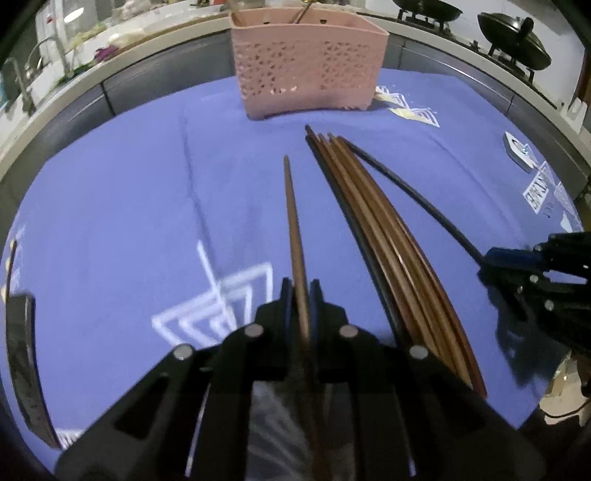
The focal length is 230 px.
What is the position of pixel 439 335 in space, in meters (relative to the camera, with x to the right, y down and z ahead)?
(0.085, 0.061, 0.111)

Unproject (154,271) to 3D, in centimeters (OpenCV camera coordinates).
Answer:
(-9.6, 2.4, 12.8)

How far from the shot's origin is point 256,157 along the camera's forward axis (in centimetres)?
18.5

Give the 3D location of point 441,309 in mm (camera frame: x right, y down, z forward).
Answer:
(88, 47, 117)

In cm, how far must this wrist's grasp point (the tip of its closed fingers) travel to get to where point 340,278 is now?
2.7

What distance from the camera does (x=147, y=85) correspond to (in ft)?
1.297

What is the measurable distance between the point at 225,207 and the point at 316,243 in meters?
0.069

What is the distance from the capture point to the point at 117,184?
170 mm

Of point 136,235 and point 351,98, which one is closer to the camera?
point 136,235

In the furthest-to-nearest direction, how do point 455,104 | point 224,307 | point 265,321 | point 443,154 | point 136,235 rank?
point 455,104
point 443,154
point 136,235
point 224,307
point 265,321

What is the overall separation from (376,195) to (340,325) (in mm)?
106

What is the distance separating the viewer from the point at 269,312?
0.317ft

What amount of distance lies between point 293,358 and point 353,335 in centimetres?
4.6

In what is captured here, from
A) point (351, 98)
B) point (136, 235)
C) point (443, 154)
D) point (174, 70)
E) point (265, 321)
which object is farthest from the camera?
point (174, 70)

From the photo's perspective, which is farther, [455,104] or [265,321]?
[455,104]

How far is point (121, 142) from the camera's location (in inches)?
8.34

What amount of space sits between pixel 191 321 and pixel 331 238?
101 mm

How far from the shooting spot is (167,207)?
155mm

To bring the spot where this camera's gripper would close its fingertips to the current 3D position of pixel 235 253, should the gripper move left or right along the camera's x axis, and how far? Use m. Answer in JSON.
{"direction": "left", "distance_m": 0.039}

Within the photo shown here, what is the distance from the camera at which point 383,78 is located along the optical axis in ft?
1.094

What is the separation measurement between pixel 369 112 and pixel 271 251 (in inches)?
8.39

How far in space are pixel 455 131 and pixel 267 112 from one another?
0.255 meters

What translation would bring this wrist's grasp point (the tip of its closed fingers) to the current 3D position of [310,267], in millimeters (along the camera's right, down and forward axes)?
(7, -15, 6)

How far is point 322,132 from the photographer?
209mm

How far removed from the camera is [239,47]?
0.486 feet

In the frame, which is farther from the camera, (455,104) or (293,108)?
(455,104)

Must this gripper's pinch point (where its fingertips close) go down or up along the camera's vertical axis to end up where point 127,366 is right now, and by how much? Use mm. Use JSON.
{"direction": "down", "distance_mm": 48}
